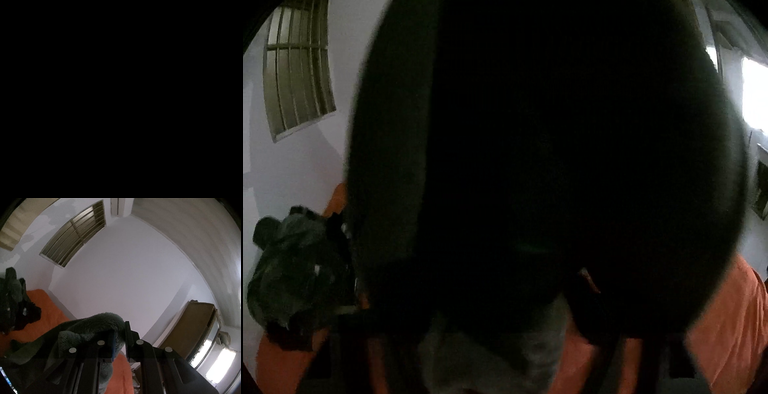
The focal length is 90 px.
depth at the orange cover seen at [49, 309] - 841 mm
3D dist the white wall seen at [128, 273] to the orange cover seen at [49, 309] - 1100 mm
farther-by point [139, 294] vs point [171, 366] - 1185 mm
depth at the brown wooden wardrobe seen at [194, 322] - 978 mm
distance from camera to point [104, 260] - 1185 mm
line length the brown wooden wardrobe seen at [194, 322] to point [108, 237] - 1788 mm
